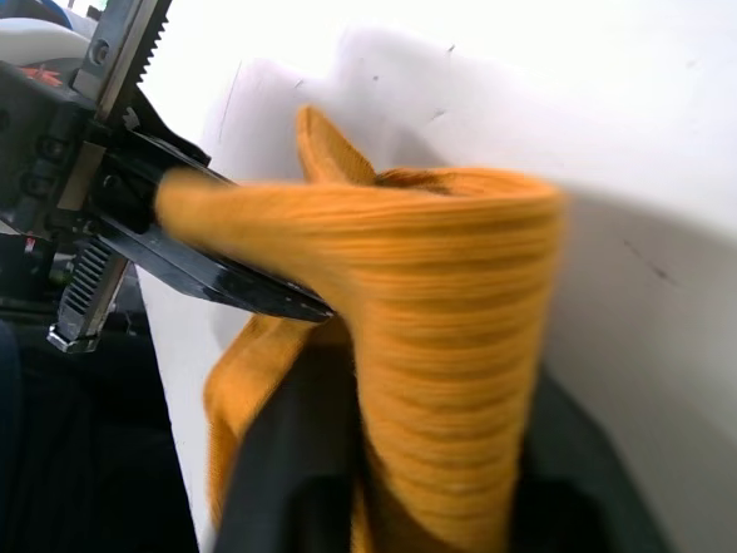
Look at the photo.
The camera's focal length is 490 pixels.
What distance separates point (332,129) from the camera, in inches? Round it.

5 in

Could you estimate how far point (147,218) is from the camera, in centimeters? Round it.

12 cm

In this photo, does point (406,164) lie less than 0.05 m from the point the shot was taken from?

no

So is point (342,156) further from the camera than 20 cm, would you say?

no

